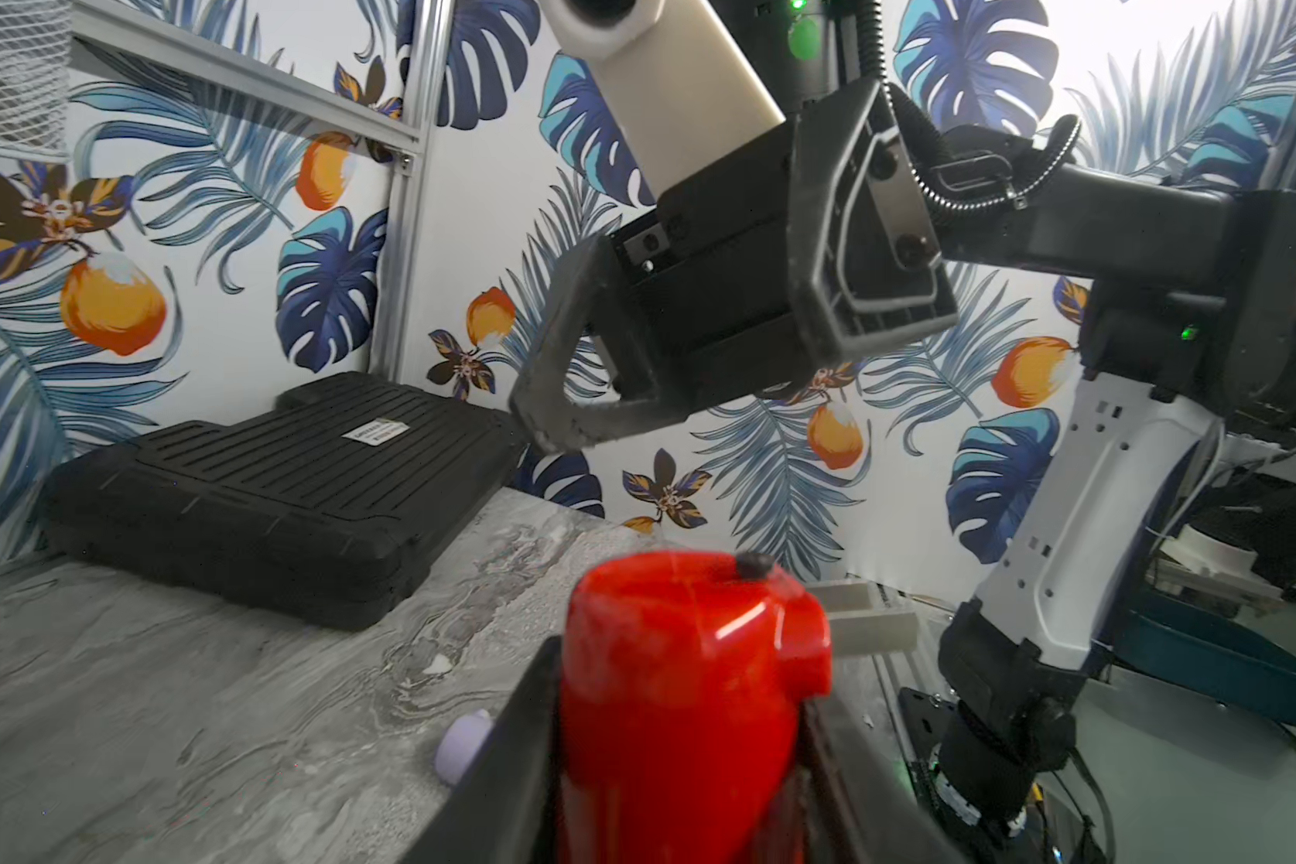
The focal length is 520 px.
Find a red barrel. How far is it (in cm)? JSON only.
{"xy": [696, 653], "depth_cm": 6.6}
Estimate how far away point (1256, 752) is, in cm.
57.7
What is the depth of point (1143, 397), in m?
0.347
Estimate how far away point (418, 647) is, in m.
0.424
